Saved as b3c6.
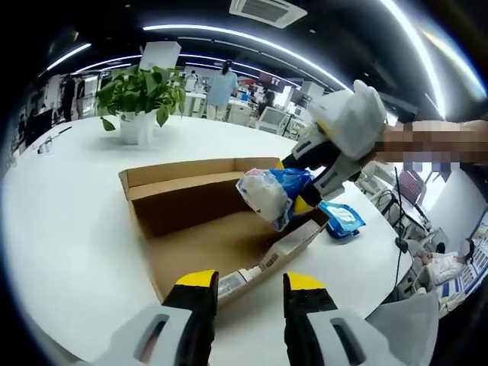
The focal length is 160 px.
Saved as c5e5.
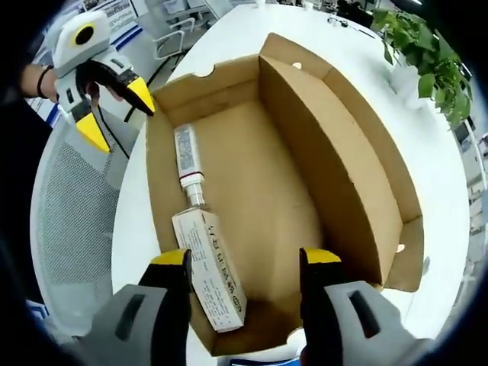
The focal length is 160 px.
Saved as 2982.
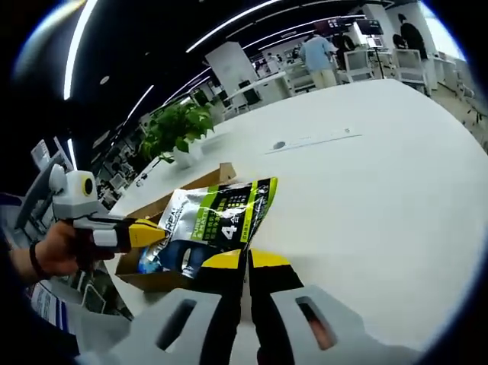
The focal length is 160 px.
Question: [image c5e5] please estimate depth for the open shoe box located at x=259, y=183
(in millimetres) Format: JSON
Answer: {"answer_mm": 198}

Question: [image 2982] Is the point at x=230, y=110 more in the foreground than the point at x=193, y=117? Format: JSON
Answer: {"answer": false}

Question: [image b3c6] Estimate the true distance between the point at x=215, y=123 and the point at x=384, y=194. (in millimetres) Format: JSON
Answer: {"answer_mm": 1268}

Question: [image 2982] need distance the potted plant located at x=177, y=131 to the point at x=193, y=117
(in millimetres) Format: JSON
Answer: {"answer_mm": 88}

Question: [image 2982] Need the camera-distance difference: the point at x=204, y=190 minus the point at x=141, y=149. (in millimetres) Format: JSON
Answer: {"answer_mm": -392}

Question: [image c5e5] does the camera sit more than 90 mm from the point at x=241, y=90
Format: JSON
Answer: {"answer": true}

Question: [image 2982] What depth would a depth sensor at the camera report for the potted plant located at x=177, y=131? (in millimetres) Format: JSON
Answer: {"answer_mm": 600}

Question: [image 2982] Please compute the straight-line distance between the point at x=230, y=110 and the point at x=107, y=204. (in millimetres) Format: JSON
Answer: {"answer_mm": 4869}

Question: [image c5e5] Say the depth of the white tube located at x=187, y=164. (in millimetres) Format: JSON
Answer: {"answer_mm": 184}

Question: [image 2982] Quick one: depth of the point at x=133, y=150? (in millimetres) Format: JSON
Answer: {"answer_mm": 4975}

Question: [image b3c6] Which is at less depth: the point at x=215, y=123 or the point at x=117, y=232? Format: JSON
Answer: {"answer": "point at x=117, y=232"}

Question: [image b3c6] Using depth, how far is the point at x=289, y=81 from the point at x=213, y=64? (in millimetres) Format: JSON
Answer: {"answer_mm": 2928}

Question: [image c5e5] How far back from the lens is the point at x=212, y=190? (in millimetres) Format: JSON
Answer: {"answer_mm": 200}

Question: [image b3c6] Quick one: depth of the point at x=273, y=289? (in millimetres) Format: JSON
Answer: {"answer_mm": 224}

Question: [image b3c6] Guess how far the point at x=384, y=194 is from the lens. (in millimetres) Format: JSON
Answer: {"answer_mm": 868}

